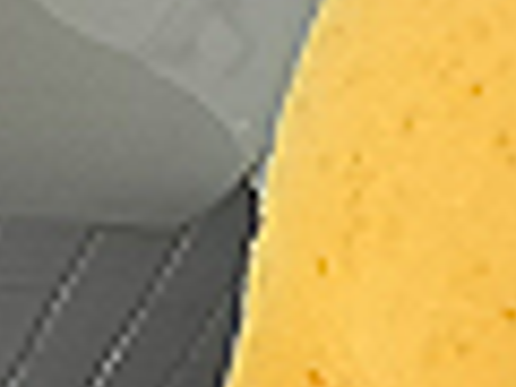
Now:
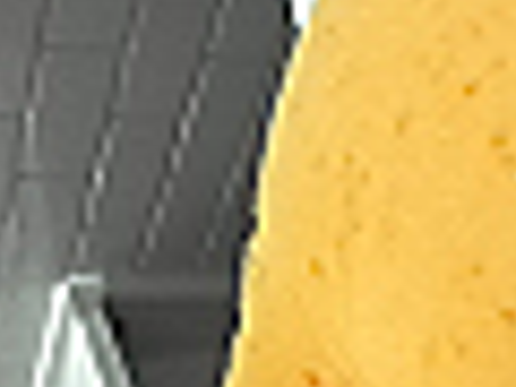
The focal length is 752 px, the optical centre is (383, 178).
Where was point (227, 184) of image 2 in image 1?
out of view
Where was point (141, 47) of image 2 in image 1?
[77, 290]
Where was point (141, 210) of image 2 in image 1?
out of view
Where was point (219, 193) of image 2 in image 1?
out of view
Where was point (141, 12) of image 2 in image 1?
[86, 257]
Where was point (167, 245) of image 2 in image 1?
out of view
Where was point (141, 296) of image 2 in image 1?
out of view
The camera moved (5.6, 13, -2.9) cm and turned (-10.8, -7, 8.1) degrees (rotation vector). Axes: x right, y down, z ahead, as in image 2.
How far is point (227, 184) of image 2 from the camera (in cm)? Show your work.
Same point in image 1: out of view, so can't triangulate
Depth ≈ 90.5 cm
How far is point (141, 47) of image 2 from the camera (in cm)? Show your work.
Same point in image 1: (77, 290)
Lens distortion: small
Without the rotation = (77, 290) rotated by (10.8, 7, -8.1) degrees = (191, 180)
Parallax in y = 180 - 47 = 133 px
Pixels from centre = 180 - 178 = 2 px
Depth = (focal length * move down - pixels from centre * move ahead) / parallax = (752 * 13 - 2 * (-2.9)) / 133 = (9776 - (-5.8)) / 133 = 9781.8 / 133 = 73.5 cm
